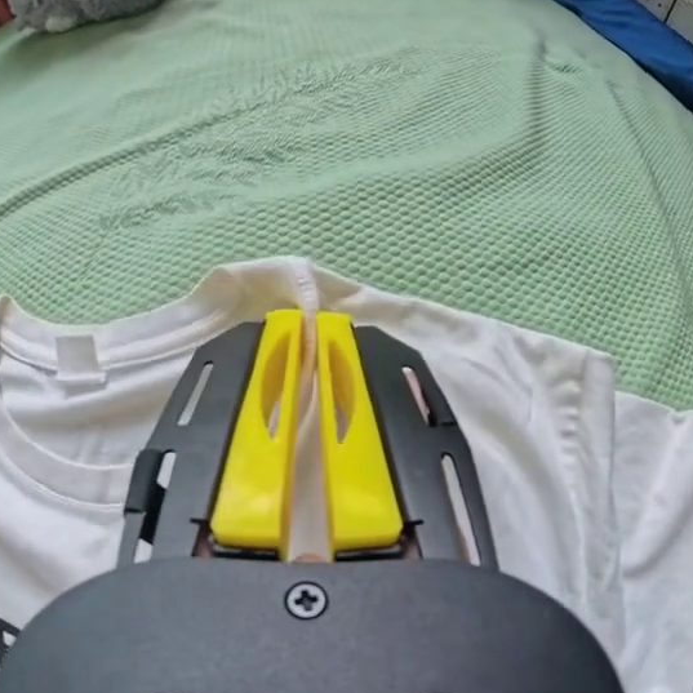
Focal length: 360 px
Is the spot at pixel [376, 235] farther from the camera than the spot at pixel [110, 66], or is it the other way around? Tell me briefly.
The spot at pixel [110, 66] sits farther back.
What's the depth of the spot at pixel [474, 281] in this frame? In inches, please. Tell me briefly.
Close to 8.1 in.
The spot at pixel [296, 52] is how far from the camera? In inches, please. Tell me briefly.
Looks like 12.7 in.
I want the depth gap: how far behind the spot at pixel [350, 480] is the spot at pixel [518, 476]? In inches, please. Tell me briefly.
3.8 in.
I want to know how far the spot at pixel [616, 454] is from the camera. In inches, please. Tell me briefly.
About 6.7 in.
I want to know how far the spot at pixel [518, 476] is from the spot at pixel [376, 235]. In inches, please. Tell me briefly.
Just about 6.2 in.
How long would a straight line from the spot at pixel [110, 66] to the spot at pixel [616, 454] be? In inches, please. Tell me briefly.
Around 25.7 in.
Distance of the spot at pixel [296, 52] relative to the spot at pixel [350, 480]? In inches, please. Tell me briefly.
roughly 17.4 in
